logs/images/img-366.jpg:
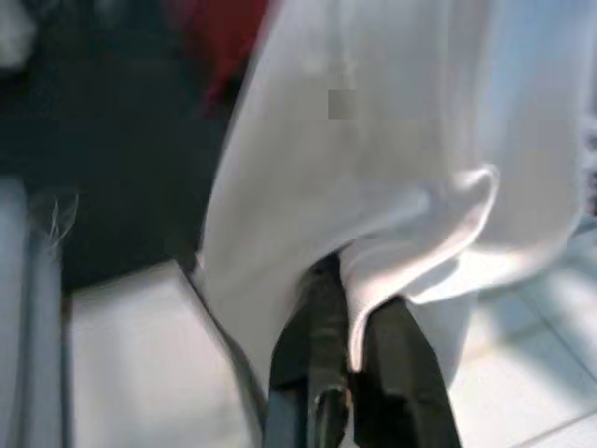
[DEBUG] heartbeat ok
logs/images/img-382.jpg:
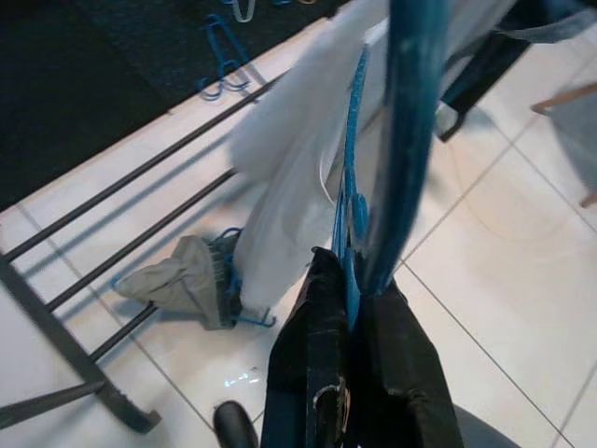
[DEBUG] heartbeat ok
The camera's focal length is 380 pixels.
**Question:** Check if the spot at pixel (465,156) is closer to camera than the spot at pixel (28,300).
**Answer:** No.

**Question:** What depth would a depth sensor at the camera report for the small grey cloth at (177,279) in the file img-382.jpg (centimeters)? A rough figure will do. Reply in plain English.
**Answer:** The small grey cloth at (177,279) in the file img-382.jpg is at a depth of 68 cm.

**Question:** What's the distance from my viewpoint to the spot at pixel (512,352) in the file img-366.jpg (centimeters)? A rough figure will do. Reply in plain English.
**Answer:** The spot at pixel (512,352) in the file img-366.jpg is at a depth of 83 cm.

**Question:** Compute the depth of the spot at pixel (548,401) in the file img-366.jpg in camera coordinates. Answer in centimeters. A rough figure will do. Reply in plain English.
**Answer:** The distance from the camera to the spot at pixel (548,401) in the file img-366.jpg is 78 cm.

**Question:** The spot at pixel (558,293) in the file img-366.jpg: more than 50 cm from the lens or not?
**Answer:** Yes.

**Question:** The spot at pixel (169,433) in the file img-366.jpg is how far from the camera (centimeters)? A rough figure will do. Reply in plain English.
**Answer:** The image puts the spot at pixel (169,433) in the file img-366.jpg at a depth of 79 cm.

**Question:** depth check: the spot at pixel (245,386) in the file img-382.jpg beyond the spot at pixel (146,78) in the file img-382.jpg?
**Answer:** No.

